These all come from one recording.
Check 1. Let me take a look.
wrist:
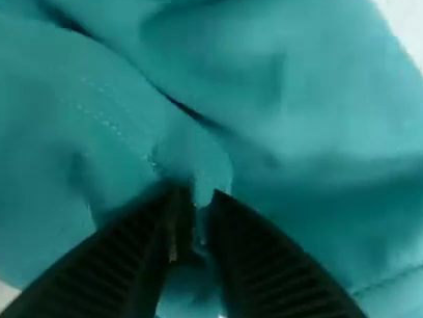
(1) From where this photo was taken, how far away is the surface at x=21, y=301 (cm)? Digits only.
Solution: 8.8
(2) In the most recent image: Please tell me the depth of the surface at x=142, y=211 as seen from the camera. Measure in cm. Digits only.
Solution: 12.1
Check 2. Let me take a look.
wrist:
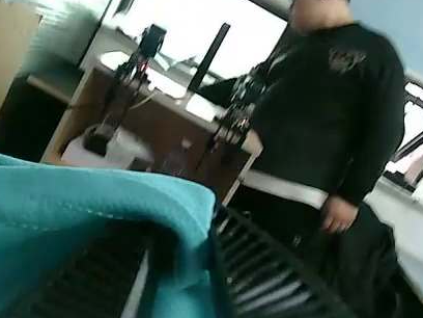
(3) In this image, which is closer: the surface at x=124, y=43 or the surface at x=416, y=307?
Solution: surface at x=416, y=307
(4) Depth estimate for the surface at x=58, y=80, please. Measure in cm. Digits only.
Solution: 211.9
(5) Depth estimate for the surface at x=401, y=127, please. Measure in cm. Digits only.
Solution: 136.4
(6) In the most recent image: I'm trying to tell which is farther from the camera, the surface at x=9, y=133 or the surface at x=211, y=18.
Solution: surface at x=211, y=18
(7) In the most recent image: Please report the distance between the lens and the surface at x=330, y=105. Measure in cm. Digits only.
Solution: 139.8
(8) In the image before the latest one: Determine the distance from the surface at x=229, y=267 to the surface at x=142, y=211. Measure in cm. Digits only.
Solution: 3.0
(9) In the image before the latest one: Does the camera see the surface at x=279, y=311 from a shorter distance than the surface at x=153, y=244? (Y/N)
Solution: Y
